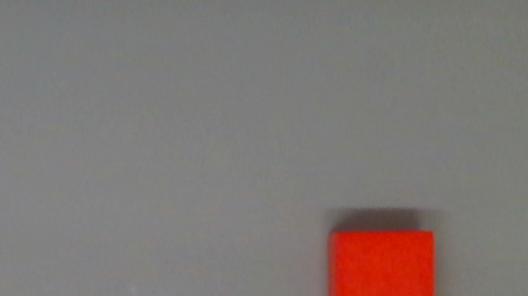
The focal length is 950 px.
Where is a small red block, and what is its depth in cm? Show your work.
Location: (381, 271)
Edge pixels: (329, 277), (433, 277)
Size in pixels = 433 - 329 = 104 px
Actual size ≈ 4.7 cm
Distance from the camera = focal length * actual size / size in pixels = 950 * 4.7 / 104 = 42.9 cm
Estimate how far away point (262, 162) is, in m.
0.466
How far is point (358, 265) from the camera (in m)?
0.446
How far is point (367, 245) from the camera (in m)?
0.446
